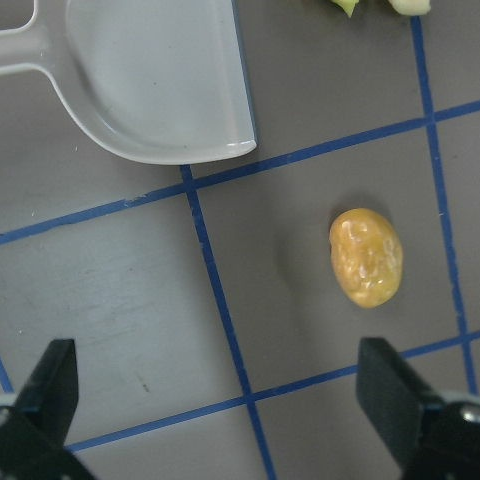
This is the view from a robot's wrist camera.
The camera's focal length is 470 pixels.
Question: State whether the beige dustpan near [154, 79] appears left or right of the gripper.
Answer: Left.

Question: Looking down the gripper's axis, how far ahead of the tips is the beige dustpan near [154, 79]? In m, please.
Answer: 0.301 m.

